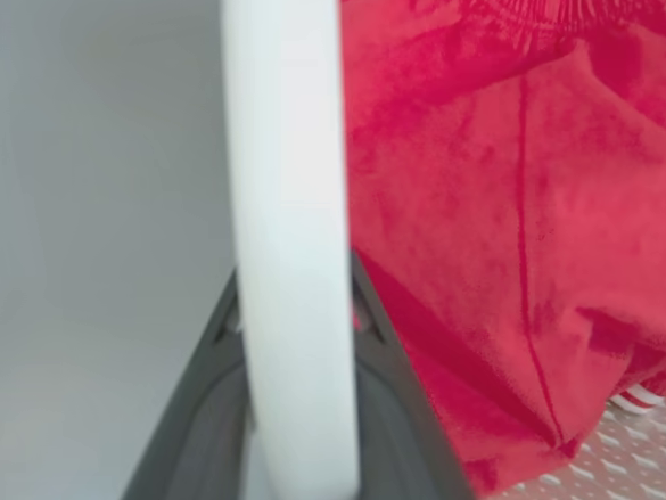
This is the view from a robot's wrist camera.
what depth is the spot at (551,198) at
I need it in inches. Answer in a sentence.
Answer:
I'd say 4.5 inches.
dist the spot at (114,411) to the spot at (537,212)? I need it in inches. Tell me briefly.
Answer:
Looks like 6.5 inches.
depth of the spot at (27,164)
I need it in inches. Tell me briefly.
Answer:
Depth: 7.7 inches.
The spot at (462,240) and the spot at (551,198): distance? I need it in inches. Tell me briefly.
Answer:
Best guess: 0.7 inches.
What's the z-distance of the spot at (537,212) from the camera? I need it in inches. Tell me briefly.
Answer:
Maybe 4.5 inches.
